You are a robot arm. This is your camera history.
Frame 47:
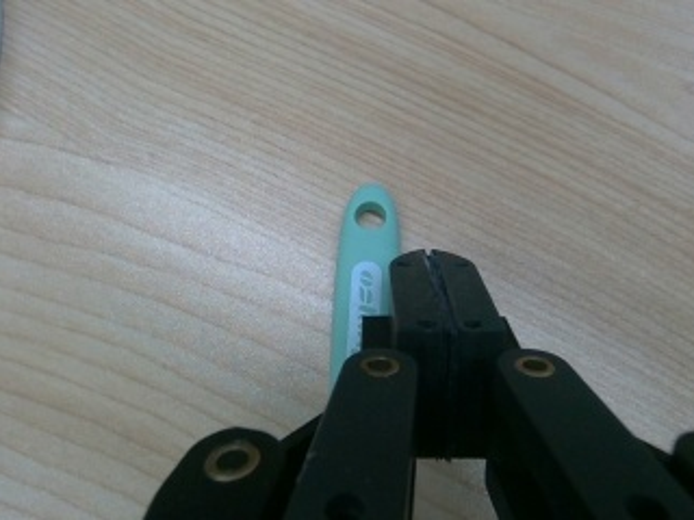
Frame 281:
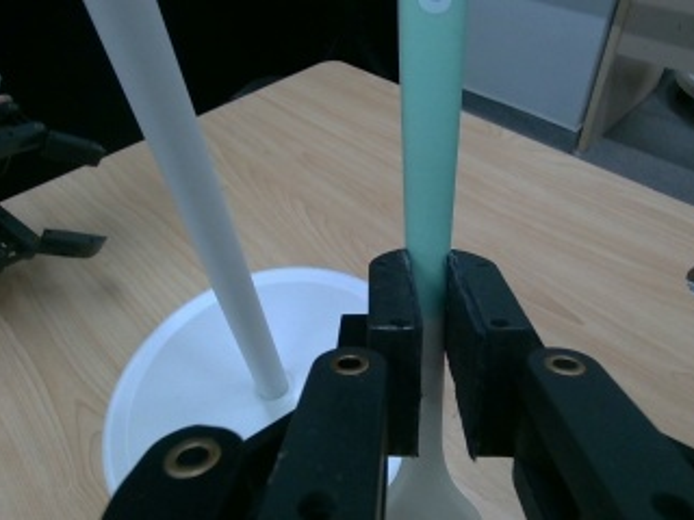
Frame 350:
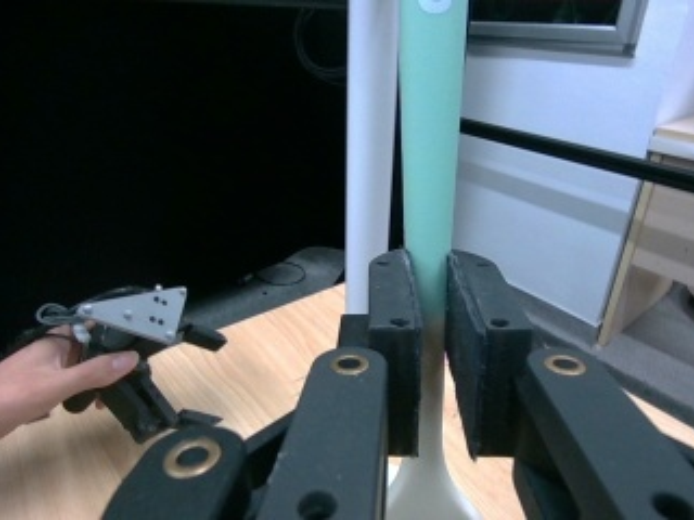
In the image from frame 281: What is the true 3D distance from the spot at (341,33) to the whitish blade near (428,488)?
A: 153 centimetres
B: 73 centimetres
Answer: A: 153 centimetres
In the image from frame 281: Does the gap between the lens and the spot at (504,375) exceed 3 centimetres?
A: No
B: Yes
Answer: B: Yes
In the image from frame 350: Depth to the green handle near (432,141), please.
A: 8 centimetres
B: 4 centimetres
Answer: A: 8 centimetres
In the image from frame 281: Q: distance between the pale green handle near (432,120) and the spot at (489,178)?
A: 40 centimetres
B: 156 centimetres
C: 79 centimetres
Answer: A: 40 centimetres
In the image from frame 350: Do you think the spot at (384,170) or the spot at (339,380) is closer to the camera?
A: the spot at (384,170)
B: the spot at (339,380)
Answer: B: the spot at (339,380)
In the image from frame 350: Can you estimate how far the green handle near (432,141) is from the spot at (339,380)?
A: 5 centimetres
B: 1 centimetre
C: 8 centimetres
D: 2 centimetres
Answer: A: 5 centimetres
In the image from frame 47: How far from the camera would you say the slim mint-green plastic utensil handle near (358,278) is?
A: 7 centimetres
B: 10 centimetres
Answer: B: 10 centimetres
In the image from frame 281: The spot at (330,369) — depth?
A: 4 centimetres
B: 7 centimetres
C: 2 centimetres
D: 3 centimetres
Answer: B: 7 centimetres
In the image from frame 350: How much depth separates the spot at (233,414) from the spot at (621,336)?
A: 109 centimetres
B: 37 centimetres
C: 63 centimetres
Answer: A: 109 centimetres
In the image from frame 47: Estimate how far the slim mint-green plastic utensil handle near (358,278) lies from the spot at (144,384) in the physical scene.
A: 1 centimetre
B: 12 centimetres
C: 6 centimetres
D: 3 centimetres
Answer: C: 6 centimetres
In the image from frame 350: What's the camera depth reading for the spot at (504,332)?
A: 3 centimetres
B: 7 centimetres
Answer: B: 7 centimetres
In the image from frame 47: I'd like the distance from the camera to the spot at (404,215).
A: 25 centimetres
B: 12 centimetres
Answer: B: 12 centimetres
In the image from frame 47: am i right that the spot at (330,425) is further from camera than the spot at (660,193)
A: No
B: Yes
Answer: A: No
